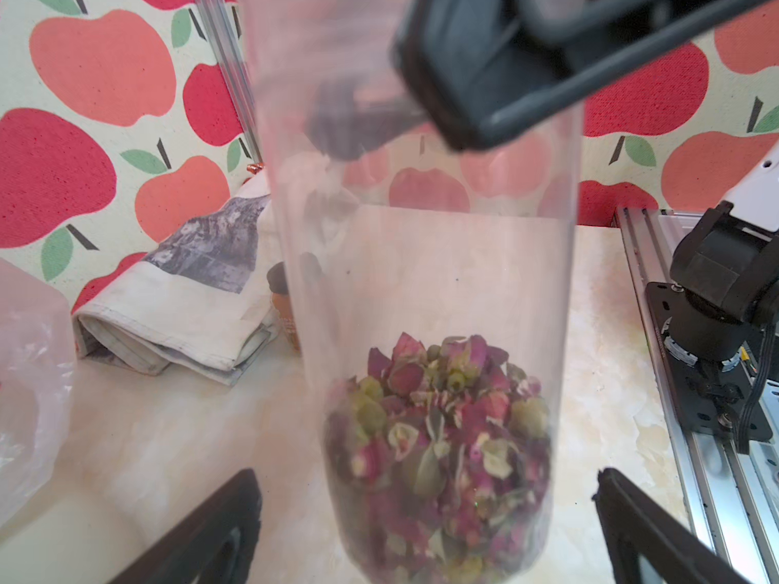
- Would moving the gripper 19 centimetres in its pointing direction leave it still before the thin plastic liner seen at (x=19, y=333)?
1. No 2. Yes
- 1.
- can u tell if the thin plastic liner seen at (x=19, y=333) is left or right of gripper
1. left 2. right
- 1.
